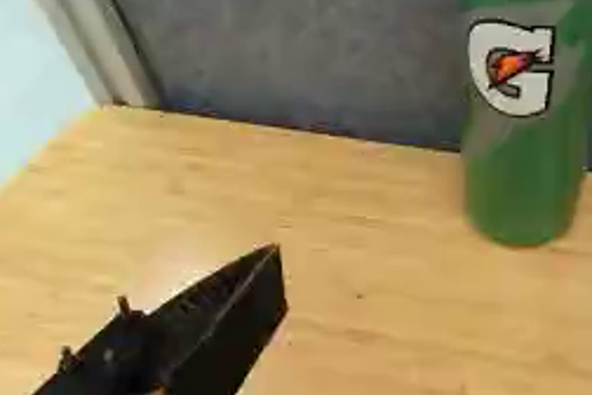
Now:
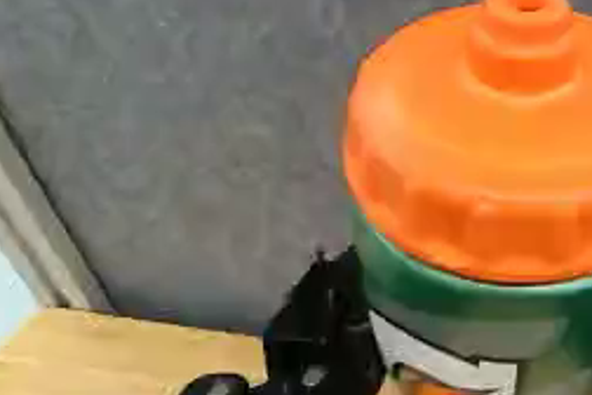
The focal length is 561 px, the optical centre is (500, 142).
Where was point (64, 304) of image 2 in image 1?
[120, 102]
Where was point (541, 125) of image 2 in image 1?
moved
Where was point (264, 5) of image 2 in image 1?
out of view
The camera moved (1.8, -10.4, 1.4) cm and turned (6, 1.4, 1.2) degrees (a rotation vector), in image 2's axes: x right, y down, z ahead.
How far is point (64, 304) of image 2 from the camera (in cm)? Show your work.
Match in image 1: (120, 102)
Lens distortion: small
Corrected for the turn = (120, 102) rotated by (-6, -1.4, -1.2) degrees = (100, 169)
Shift in y = 169 − 304 = -135 px
Pixels from centre = 169 − 142 = 27 px
Depth = (focal length × move down − pixels from centre × move ahead) ÷ shift = (561 × (-10.4) − 27 × 1.4) ÷ (-135) = (-5834.4 − 37.8) ÷ (-135) = -5872.2 ÷ (-135) = 43.5 cm
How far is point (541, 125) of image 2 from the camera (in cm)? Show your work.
Match in image 1: it moved, so can't triangulate
Depth ≈ 9.5 cm
